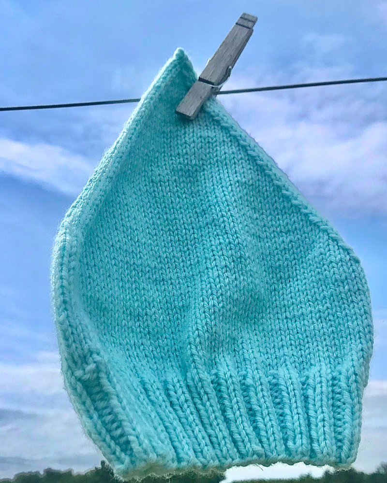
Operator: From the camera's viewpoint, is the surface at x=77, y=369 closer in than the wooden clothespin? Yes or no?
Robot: Yes.
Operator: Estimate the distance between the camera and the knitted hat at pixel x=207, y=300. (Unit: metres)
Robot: 0.484 metres.
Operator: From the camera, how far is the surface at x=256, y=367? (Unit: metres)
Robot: 0.477 metres.
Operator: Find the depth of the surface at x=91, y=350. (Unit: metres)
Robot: 0.439 metres.
